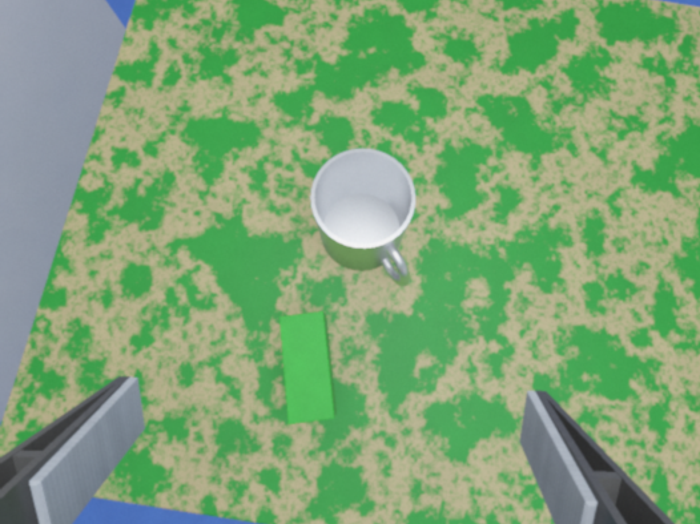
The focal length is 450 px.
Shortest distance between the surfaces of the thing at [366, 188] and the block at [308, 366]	5.5 centimeters
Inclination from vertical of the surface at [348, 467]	90°
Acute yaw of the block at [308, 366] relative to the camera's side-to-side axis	83°
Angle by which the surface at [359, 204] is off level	0°
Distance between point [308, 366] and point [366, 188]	19.7 centimeters
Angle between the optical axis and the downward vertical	11°
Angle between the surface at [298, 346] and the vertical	90°
